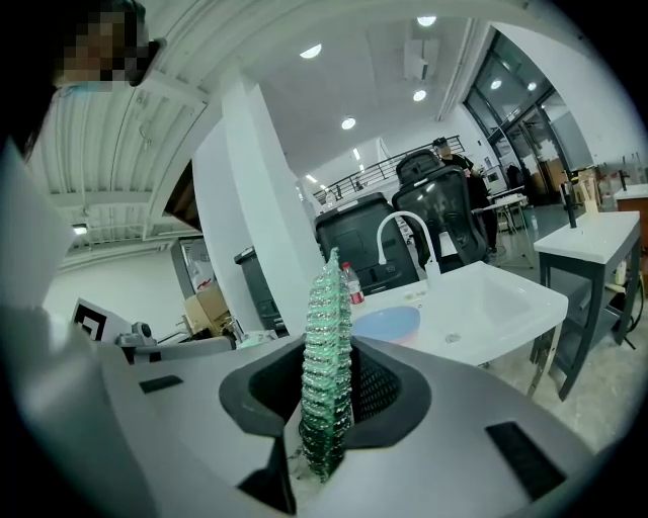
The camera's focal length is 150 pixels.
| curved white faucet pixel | x=433, y=268 |
